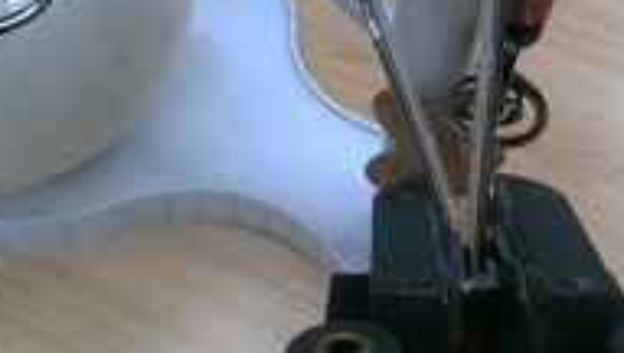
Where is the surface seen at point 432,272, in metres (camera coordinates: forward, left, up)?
(0.082, -0.014, -0.011)

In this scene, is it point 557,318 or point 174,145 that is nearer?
point 557,318

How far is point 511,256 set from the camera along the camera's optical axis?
8.7 centimetres

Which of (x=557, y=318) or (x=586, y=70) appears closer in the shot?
(x=557, y=318)

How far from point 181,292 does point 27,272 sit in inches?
1.83

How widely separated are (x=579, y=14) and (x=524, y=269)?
0.783 ft

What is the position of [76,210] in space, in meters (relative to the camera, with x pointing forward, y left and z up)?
(0.222, 0.069, -0.010)

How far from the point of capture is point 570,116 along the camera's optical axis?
0.844ft

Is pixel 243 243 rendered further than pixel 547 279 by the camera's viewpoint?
Yes

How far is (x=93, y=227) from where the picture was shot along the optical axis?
226 millimetres

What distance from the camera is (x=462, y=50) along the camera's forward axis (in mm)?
148

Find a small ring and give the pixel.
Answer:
[511, 112]

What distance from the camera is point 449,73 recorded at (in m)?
0.15

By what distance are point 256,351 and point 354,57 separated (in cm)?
12.2

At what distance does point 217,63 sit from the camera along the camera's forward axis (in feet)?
0.85

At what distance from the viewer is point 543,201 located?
0.10 m

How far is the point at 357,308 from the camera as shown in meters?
0.09

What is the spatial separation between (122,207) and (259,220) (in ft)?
0.14
